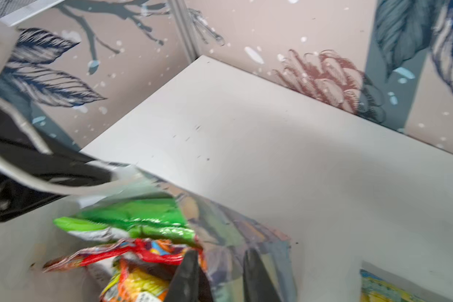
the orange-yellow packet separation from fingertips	0.168 m
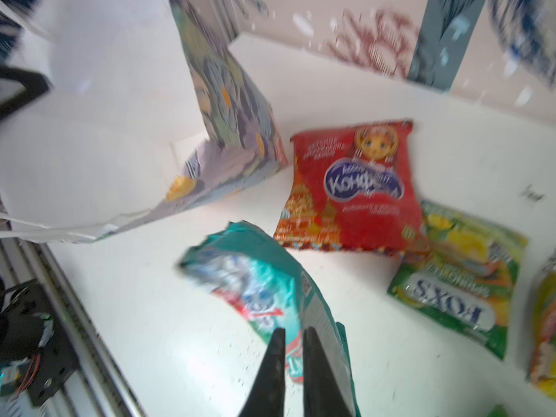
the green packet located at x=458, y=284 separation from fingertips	0.289 m
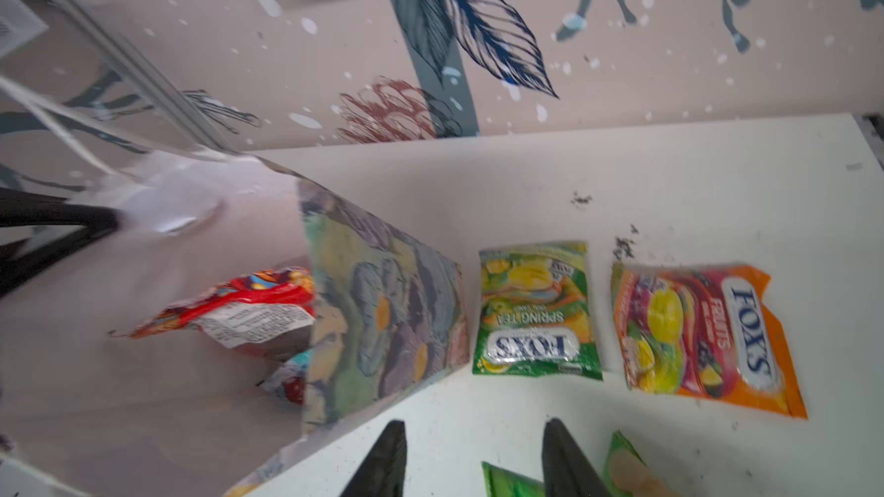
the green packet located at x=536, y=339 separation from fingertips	0.271 m
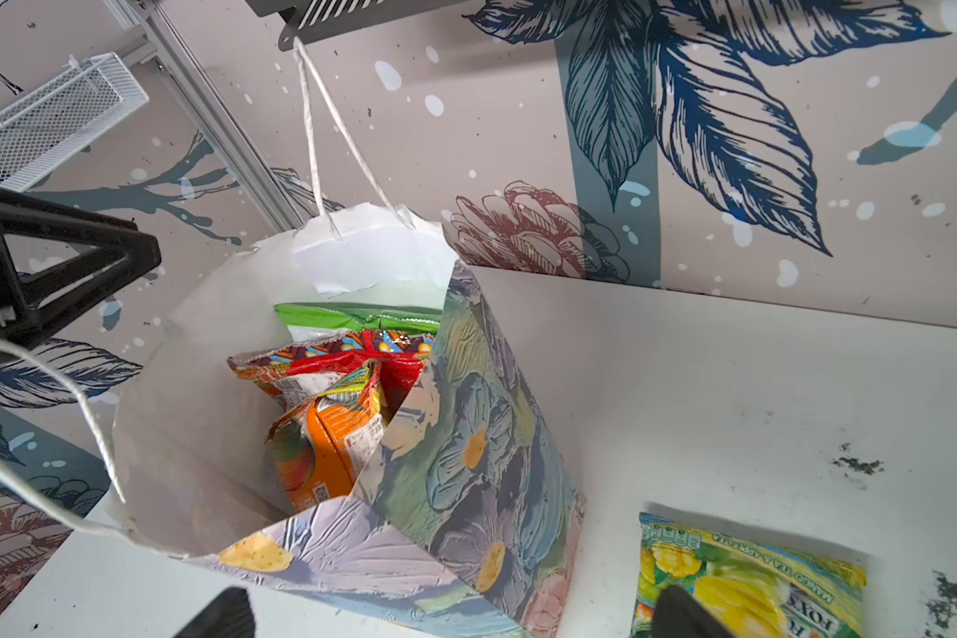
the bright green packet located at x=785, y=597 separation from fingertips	0.295 m
